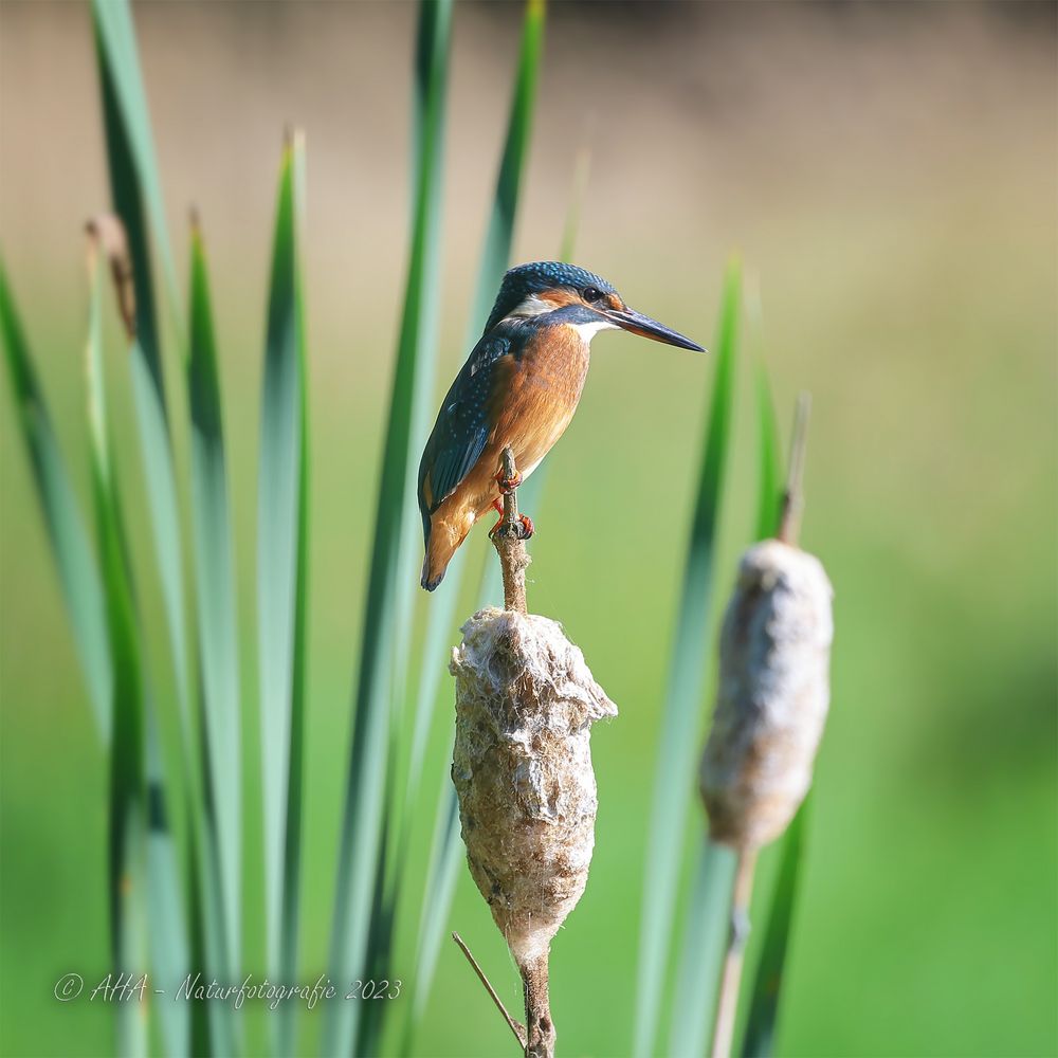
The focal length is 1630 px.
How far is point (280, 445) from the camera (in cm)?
60.5
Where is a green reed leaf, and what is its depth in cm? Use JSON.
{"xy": [214, 594], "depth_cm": 60.2}
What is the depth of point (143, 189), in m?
0.60
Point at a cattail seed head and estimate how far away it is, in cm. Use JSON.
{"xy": [526, 770], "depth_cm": 52.8}
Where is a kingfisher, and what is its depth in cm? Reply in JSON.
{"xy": [514, 395], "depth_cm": 60.0}
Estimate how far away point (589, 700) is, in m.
0.55
